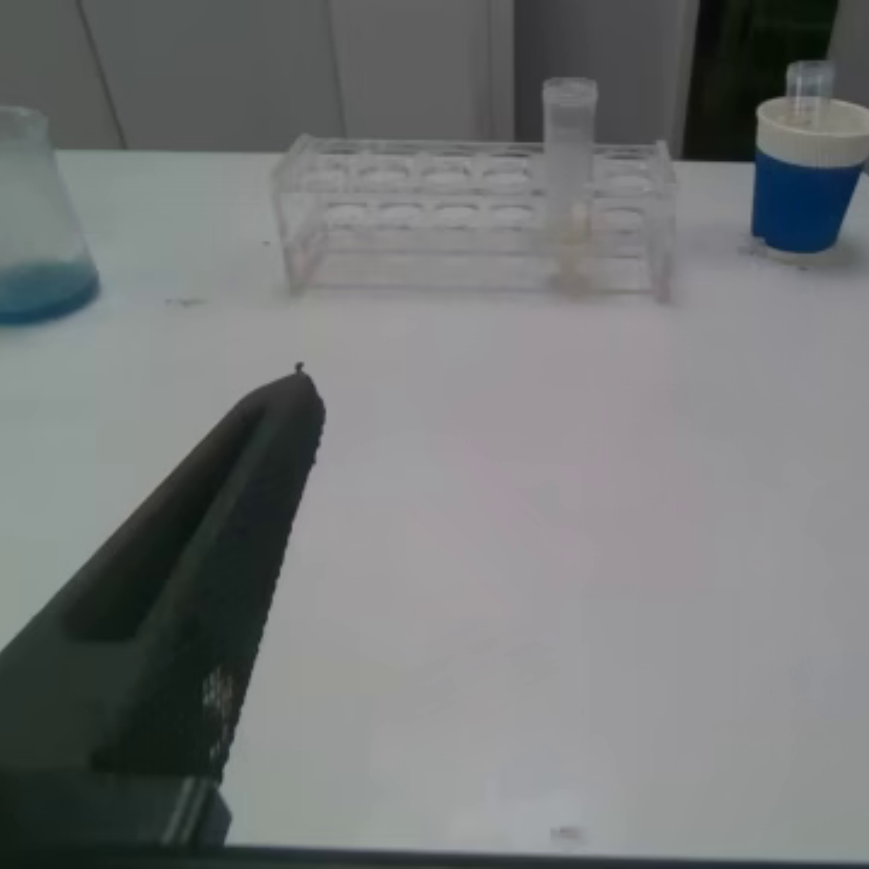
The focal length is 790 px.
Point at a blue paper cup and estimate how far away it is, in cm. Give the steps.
Position in the image: (809, 160)
Edge pixels: (757, 174), (858, 180)
Size in pixels = √((858 - 757)² + (180 - 174)²) = 101 px
Actual size ≈ 6.4 cm
Depth = focal length × actual size / size in pixels = 790 × 6.4 / 101 = 50.1 cm
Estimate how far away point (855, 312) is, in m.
0.484
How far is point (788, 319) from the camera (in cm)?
47.5
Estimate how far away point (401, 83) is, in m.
1.211
